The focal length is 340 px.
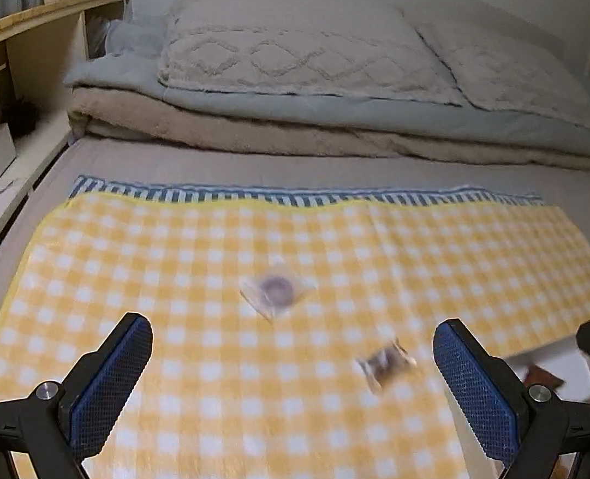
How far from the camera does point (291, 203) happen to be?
519mm

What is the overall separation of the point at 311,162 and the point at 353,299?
1.092ft

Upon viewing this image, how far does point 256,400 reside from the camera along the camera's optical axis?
0.300 metres

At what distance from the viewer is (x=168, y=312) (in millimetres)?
359

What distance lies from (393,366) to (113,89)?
27.06 inches

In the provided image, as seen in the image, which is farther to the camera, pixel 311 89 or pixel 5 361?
pixel 311 89

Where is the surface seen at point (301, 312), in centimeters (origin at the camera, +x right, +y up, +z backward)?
(0.7, -8.0, -38.1)

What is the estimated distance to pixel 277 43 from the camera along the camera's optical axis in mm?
660

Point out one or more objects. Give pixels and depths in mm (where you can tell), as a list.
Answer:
- purple ring packet (275,291)
- small dark packet (386,364): 334 mm

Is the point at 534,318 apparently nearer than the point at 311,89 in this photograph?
Yes

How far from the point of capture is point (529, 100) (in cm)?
67.3

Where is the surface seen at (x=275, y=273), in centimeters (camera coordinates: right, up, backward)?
(-2.3, -4.1, -41.8)

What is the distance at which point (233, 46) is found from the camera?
64.8 centimetres

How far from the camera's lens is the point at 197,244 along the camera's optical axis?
0.437 m

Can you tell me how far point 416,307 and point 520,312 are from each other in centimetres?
15.0

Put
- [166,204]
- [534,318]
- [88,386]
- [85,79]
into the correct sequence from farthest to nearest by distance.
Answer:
1. [85,79]
2. [166,204]
3. [534,318]
4. [88,386]

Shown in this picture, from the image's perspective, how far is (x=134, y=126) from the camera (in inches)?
24.39

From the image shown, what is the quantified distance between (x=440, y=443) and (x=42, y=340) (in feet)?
1.333
